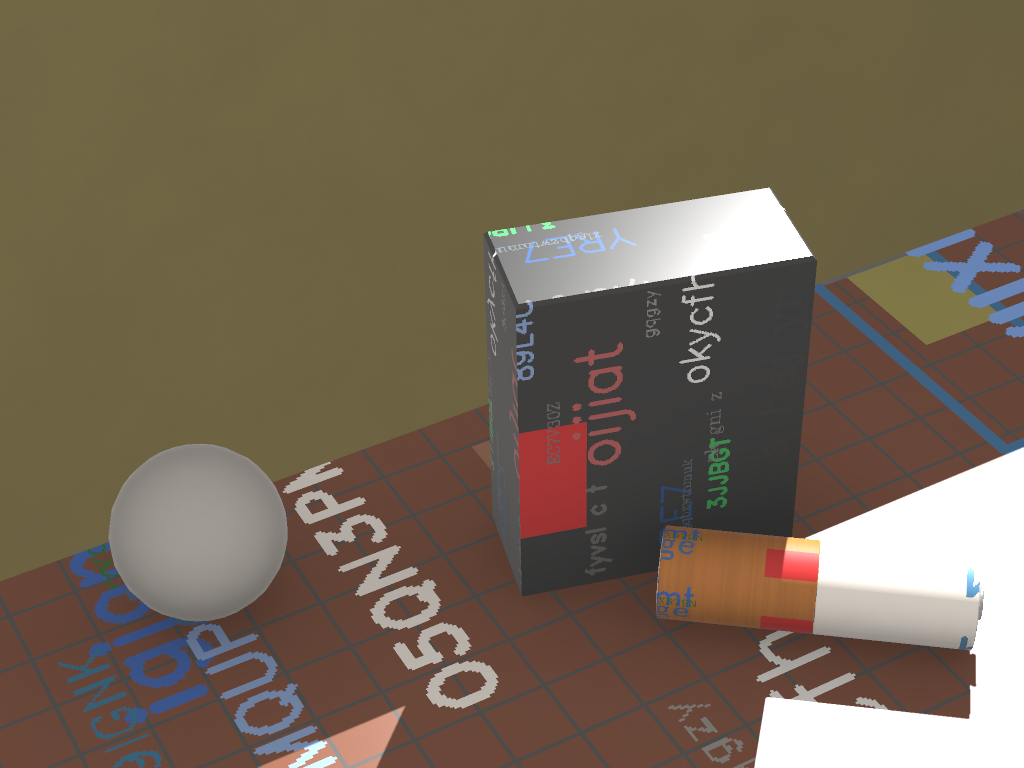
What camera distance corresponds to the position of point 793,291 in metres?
0.44

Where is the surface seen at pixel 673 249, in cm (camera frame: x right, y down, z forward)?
(3.4, -2.9, 43.8)

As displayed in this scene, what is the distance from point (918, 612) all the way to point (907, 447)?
0.07 metres

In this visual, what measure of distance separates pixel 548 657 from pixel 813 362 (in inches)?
4.99

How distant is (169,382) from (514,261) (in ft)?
0.96

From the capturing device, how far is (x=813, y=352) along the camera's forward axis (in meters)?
0.55

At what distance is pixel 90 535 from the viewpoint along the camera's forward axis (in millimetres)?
723

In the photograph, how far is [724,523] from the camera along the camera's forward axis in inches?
18.75

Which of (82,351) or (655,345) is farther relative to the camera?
(82,351)

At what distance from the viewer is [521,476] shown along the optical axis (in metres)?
0.45

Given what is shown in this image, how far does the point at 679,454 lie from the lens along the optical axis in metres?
0.46

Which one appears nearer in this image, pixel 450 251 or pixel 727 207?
pixel 727 207

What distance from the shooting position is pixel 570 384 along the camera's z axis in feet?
1.44

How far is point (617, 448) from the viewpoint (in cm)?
45.4

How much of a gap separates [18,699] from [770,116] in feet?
1.37

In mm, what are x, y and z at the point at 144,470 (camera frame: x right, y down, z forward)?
(-81, 19, 457)

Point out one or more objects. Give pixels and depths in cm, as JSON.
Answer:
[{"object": "ball", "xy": [198, 532], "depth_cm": 44.6}, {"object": "box", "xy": [644, 381], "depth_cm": 44.4}]

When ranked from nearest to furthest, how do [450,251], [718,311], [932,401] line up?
[718,311], [932,401], [450,251]
